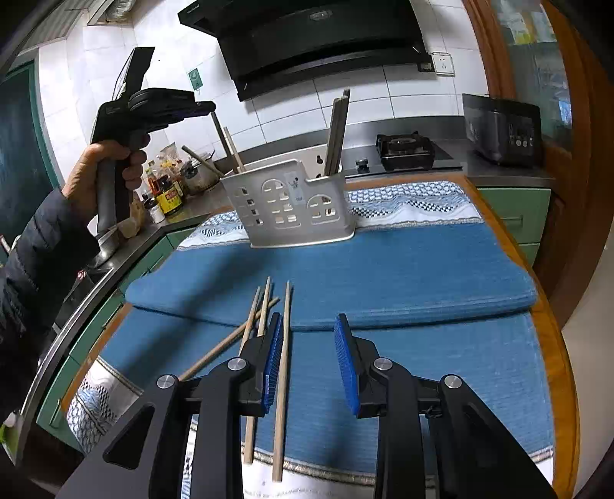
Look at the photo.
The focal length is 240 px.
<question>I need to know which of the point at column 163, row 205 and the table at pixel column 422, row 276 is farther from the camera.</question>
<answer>the point at column 163, row 205</answer>
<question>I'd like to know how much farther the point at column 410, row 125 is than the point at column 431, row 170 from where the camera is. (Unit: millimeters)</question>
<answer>281 millimetres</answer>
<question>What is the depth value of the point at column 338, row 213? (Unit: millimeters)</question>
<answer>346 millimetres</answer>
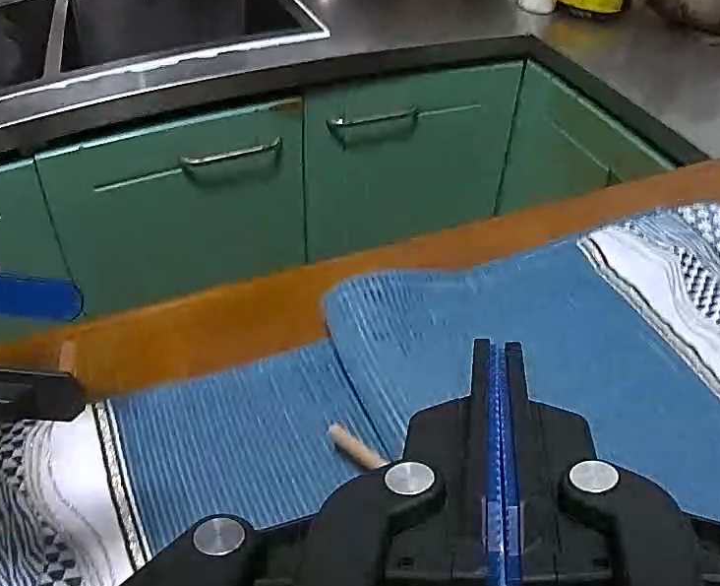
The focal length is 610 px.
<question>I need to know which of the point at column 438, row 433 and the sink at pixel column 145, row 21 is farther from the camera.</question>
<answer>the sink at pixel column 145, row 21</answer>
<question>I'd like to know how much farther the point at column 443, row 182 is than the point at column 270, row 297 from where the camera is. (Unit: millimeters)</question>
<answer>526 millimetres</answer>
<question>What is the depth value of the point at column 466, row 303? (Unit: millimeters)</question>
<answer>378 millimetres</answer>
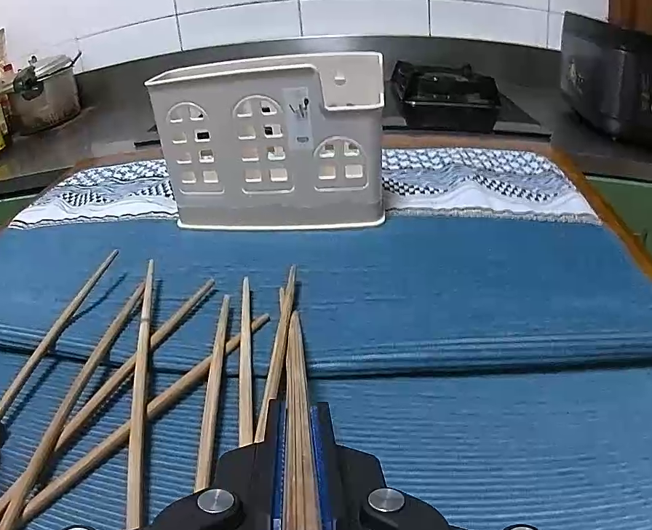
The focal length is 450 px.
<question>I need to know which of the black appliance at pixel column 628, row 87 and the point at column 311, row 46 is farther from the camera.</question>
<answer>the point at column 311, row 46</answer>
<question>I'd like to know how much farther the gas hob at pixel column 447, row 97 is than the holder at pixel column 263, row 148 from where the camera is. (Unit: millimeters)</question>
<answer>494 millimetres</answer>
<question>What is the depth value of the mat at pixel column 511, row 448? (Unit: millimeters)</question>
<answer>209 millimetres</answer>
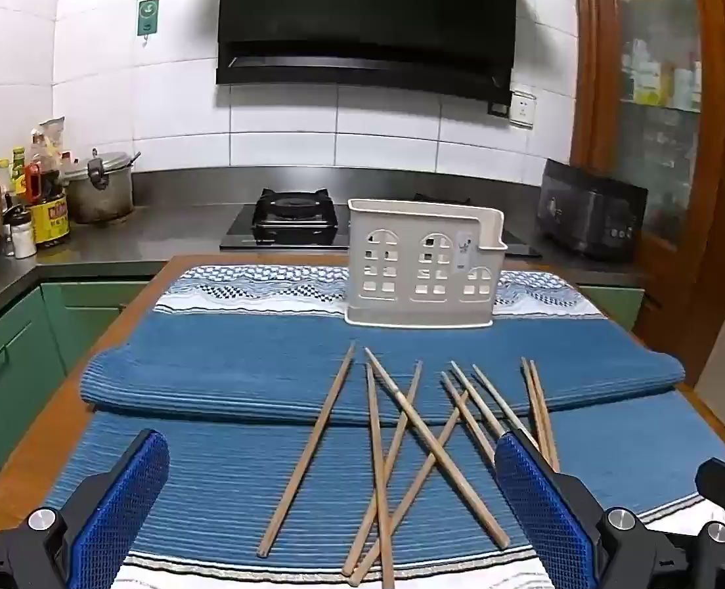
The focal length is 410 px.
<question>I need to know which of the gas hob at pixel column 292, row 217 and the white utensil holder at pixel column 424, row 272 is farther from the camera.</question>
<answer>the gas hob</answer>
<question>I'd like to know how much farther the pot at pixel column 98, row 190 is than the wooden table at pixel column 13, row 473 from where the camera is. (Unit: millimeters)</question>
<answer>684 millimetres</answer>
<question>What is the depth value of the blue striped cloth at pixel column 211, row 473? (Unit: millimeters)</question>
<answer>274 millimetres</answer>
